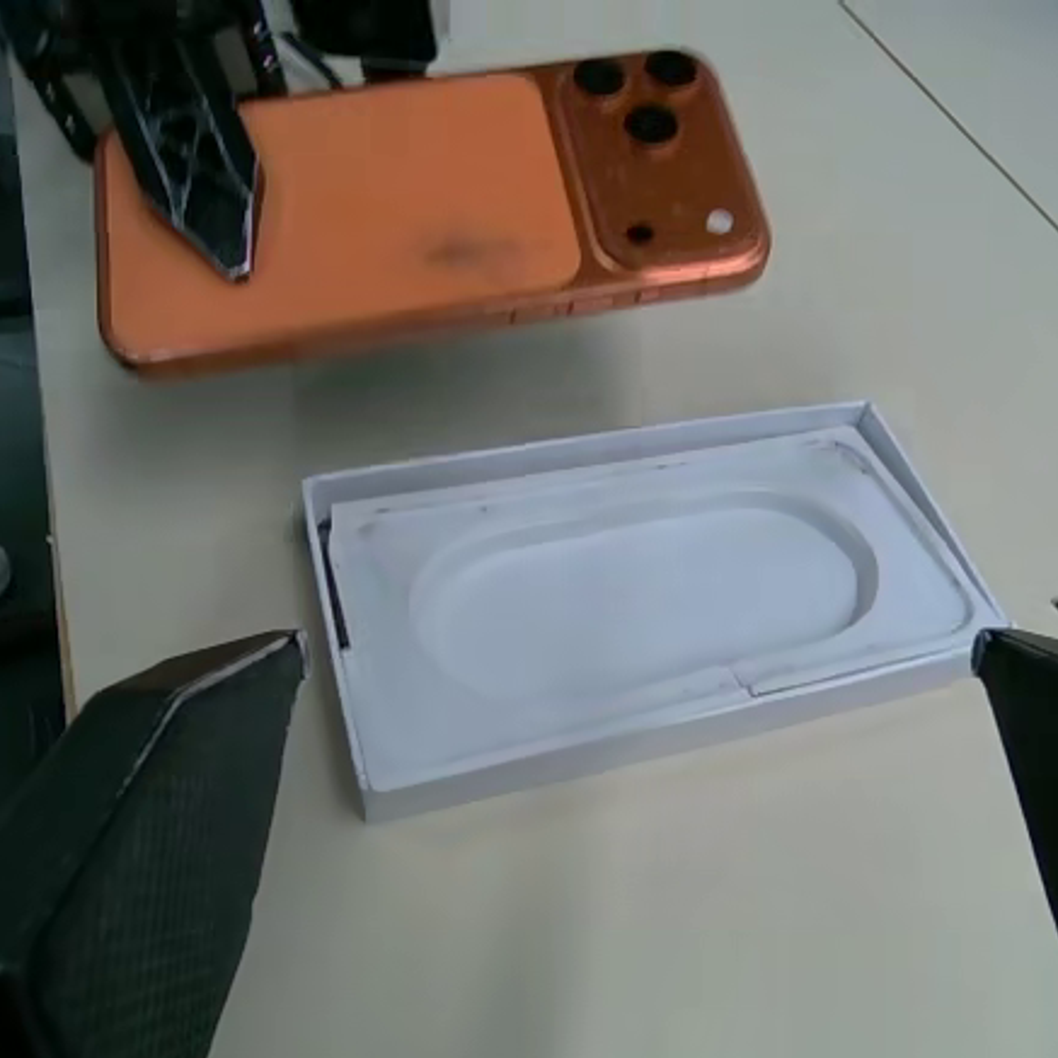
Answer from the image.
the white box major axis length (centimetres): 19
